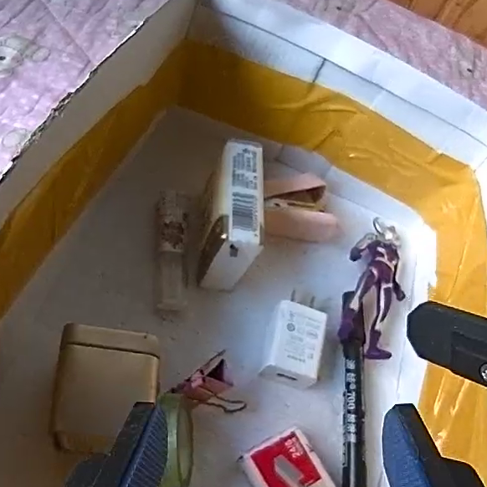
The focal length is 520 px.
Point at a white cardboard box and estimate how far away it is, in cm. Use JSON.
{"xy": [102, 79], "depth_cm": 20.8}
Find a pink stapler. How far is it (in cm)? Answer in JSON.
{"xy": [297, 217], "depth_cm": 32.6}
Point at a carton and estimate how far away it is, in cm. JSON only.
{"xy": [236, 217], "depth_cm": 27.0}
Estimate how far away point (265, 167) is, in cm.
36.0
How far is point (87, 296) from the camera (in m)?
0.277
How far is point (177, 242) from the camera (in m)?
0.305
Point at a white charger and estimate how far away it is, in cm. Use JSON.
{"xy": [294, 341], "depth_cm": 28.3}
